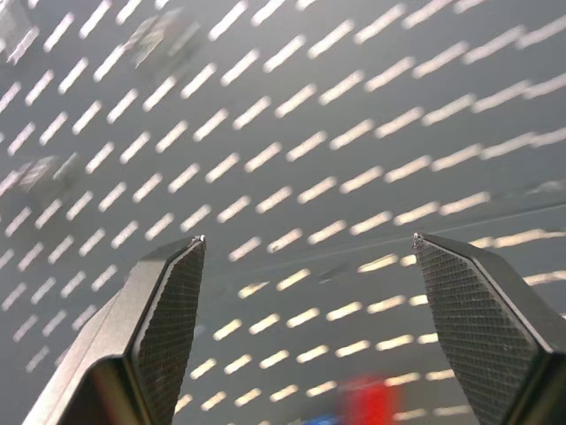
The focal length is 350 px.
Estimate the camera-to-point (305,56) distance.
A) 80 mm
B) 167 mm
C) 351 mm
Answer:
B
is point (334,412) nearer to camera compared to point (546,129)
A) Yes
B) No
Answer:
B
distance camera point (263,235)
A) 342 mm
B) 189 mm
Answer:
B
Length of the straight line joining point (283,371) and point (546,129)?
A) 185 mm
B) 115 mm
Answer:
A
